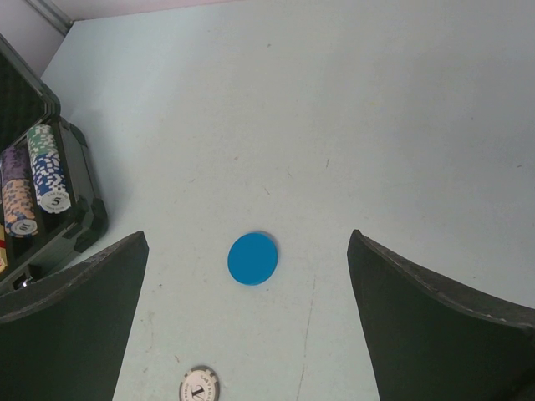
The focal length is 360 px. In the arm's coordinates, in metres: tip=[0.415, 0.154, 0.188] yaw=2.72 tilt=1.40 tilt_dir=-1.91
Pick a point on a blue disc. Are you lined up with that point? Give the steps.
Blue disc: at (252, 258)
Spot straight below the gripper: (343, 313)
Offset right in the picture ≈ -0.079 m
Offset up in the picture ≈ 0.056 m
Picture right, in the arm's axes = (cos(yaw), sin(yaw)) = (cos(2.72), sin(2.72)) = (-0.912, 0.409)
Picture up, in the arm's axes = (-sin(yaw), cos(yaw)) = (-0.409, -0.912)
Move = offset right · picture right + offset up · picture up = -0.079 · (-0.912, 0.409) + 0.056 · (-0.409, -0.912) = (0.049, -0.083) m
Target = tip + move = (0.415, 0.154) + (0.049, -0.083) = (0.464, 0.071) m
Length of the move = √(0.049² + (-0.083)²) = 0.096 m
Lined up (within 0.02 m)? 0.096 ≥ 0.02, so no
